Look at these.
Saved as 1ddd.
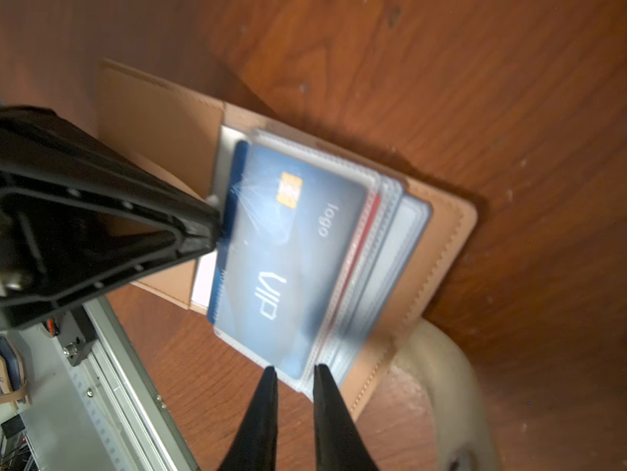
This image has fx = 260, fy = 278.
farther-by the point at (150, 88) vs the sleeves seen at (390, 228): 24 mm
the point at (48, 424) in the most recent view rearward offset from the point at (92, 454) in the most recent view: 86 mm
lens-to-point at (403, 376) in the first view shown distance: 110 mm
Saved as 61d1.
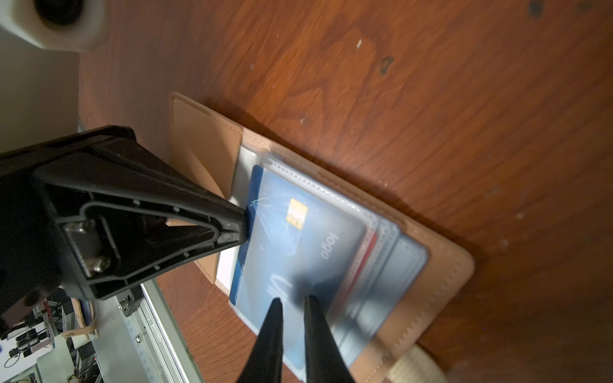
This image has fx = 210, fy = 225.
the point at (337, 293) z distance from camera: 94 mm
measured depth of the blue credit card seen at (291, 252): 106 mm
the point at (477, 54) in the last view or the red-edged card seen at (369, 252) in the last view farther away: the red-edged card seen at (369, 252) in the last view
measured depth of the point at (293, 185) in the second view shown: 99 mm
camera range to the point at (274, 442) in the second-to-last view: 75 mm
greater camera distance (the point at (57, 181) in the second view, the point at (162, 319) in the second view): the point at (162, 319) in the second view
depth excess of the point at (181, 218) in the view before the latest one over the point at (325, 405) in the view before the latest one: 28 mm
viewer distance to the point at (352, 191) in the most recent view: 84 mm
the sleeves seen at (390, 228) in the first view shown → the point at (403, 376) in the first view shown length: 60 mm
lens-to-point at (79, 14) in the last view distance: 88 mm
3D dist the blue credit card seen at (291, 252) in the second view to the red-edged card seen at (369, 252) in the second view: 38 mm
